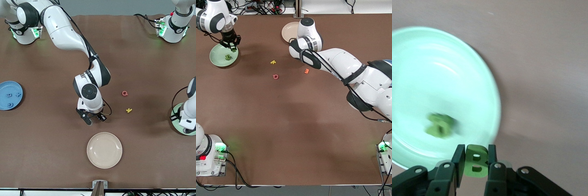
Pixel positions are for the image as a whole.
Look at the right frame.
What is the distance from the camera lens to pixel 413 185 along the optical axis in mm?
99

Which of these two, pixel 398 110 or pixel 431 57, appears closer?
pixel 431 57

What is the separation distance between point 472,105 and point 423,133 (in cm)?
8.9

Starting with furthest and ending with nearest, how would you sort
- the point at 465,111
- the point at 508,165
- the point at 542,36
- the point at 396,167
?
1. the point at 396,167
2. the point at 465,111
3. the point at 542,36
4. the point at 508,165

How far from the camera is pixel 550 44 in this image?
20.0 cm

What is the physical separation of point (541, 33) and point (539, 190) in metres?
0.175

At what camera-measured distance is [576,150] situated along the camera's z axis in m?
0.223

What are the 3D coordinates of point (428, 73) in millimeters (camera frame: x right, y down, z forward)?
(-86, -34, 218)

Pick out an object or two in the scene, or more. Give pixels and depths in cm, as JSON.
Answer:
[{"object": "blurred green letter", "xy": [440, 124], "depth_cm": 20.8}, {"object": "green plate", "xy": [395, 81], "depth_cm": 22.3}]

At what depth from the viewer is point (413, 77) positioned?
8.69 inches

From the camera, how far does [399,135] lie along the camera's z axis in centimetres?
24.0

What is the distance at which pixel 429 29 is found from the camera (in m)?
0.182

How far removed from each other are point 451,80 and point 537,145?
152 millimetres

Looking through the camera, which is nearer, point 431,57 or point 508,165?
point 508,165

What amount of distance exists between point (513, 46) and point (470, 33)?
58 mm

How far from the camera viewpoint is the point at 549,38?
199 millimetres

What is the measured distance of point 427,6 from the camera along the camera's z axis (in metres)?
0.205

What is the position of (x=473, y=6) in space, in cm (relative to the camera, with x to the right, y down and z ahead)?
(-2.1, -11.5, 20.0)
